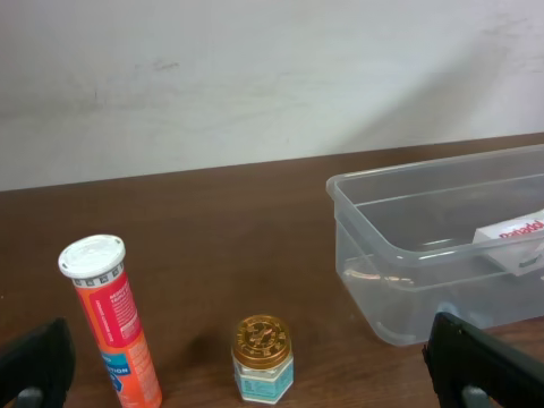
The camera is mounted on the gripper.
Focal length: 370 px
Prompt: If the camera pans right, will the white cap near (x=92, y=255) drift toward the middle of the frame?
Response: No.

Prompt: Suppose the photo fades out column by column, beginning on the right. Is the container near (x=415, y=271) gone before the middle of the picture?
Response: Yes.

